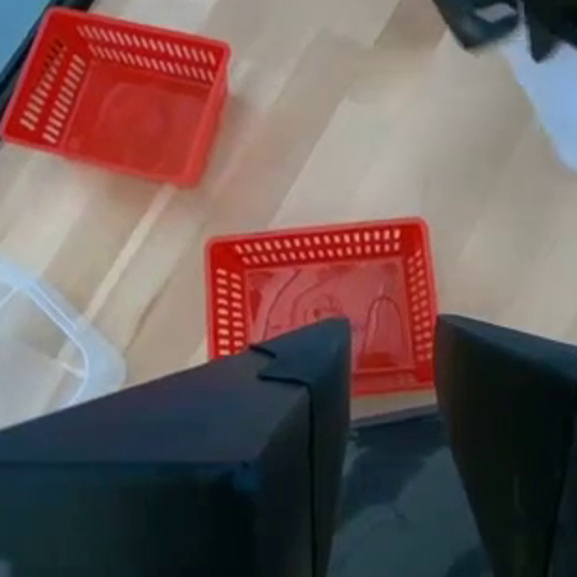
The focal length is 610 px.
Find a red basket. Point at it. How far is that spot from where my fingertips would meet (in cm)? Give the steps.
Where the fingertips would meet: pixel (390, 355), depth ≈ 11.0 cm
Red basket: pixel (123, 89), depth ≈ 51.3 cm
Ahead = object depth − fingertip depth = 51.3 − 11.0 = 40.3 cm
Right of the fingertips ≈ -18.8 cm
Down from the fingertips ≈ -15.4 cm
Total distance = √(ahead² + right² + down²) = √(40.3² + (-18.8)² + (-15.4)²) = 47.1 cm
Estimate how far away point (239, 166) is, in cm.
49.5
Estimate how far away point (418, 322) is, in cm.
44.0
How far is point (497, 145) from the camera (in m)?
0.488
